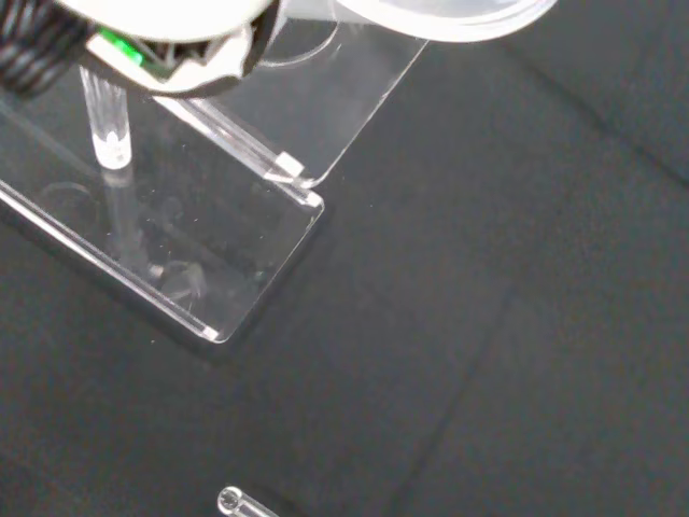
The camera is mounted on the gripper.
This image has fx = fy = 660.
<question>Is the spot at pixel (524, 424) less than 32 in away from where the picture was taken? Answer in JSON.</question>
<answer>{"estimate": true}</answer>
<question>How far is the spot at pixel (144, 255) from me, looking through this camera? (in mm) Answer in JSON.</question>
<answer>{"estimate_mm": 324}</answer>
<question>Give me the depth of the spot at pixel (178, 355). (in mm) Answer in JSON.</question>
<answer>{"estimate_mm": 315}</answer>
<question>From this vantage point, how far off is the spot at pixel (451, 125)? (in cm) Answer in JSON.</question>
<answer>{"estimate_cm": 39.7}</answer>
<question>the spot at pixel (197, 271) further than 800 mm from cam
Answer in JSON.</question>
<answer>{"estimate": false}</answer>
